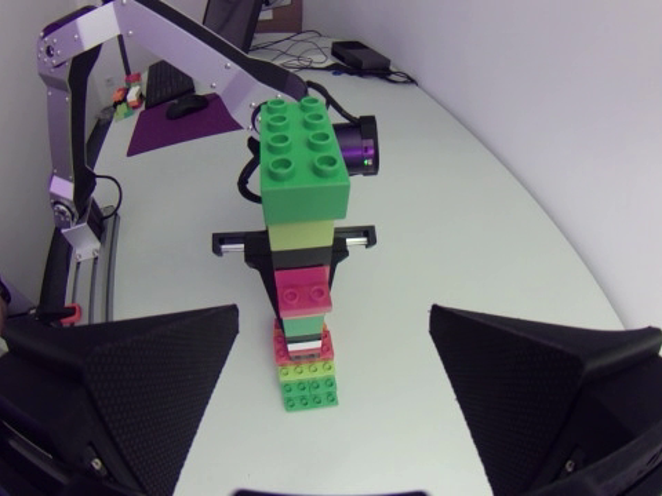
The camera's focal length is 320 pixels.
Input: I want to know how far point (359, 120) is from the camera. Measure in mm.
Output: 290
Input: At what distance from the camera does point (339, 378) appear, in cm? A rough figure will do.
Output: 38
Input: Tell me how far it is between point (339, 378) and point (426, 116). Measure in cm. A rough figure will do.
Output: 71
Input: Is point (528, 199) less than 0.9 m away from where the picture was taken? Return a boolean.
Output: true
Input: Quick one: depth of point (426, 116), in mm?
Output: 787
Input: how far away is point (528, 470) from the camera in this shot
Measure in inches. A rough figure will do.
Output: 2
